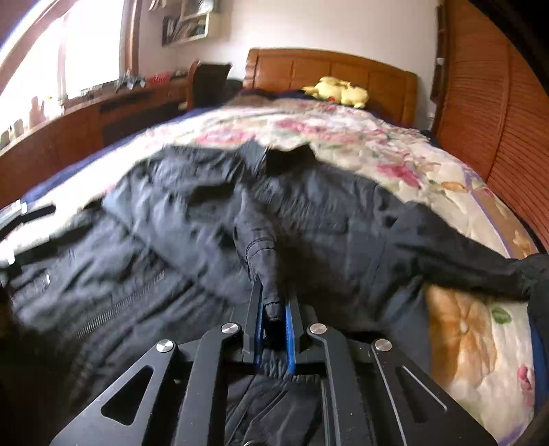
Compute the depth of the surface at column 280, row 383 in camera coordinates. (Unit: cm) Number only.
12.3
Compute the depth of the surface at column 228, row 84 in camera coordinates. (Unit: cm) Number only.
132.2
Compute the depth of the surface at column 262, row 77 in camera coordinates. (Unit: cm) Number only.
139.9
